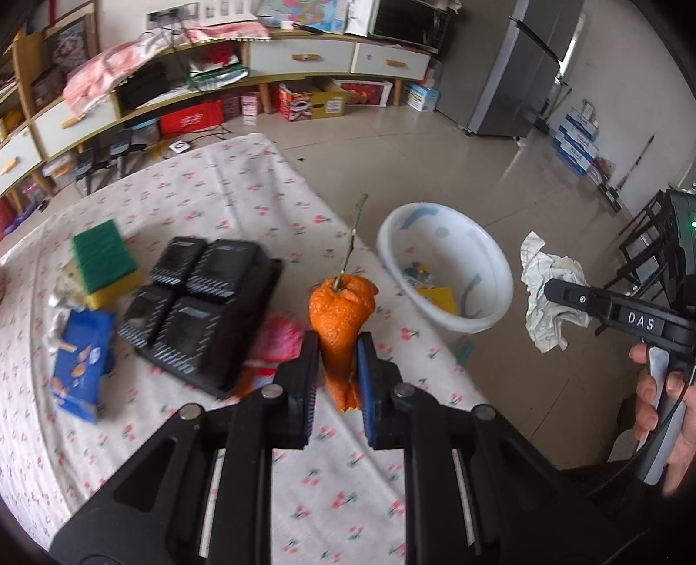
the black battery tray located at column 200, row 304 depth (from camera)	0.153 m
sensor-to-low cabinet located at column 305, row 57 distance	0.832 m
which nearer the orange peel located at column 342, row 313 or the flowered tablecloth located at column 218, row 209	The orange peel
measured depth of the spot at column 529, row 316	0.183 m
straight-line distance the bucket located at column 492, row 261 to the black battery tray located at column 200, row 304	0.355 m
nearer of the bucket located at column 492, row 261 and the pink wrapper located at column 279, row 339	The pink wrapper
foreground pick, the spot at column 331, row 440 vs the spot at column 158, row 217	The spot at column 331, row 440
